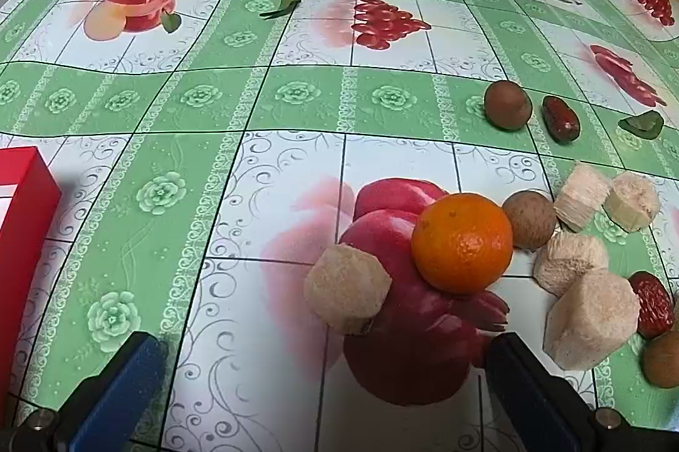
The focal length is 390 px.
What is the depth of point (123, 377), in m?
0.081
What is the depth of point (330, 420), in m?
0.100
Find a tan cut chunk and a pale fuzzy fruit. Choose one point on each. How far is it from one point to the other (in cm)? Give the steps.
Tan cut chunk: at (345, 288), depth: about 11.1 cm
Pale fuzzy fruit: at (631, 203), depth: about 13.2 cm
Difference in the image plane: about 13.2 cm
Depth difference = 13.2 - 11.1 = 2.1 cm
Straight-line distance = sqrt(difference in the image plane^2 + depth difference^2) = sqrt(13.2^2 + 2.1^2) = 13.4 cm
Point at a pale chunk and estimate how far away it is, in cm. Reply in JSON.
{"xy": [568, 254], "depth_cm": 11.3}
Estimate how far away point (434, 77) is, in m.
0.199
